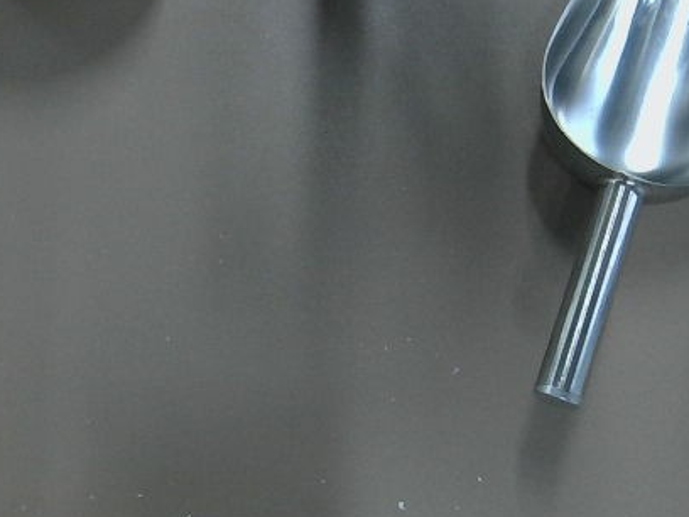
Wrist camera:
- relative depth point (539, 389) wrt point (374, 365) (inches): -2.2
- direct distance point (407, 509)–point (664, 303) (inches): 5.8
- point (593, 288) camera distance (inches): 12.1
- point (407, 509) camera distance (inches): 13.5
